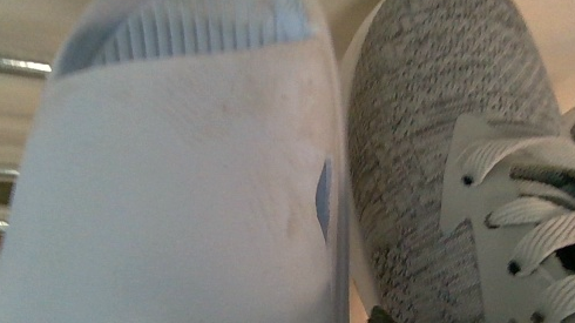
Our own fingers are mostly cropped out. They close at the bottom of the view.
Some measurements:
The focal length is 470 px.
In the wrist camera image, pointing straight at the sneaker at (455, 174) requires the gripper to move up.
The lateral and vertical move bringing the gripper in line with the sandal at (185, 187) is 2.6cm left and 3.0cm up.
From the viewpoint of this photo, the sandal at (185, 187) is 9.0cm away.
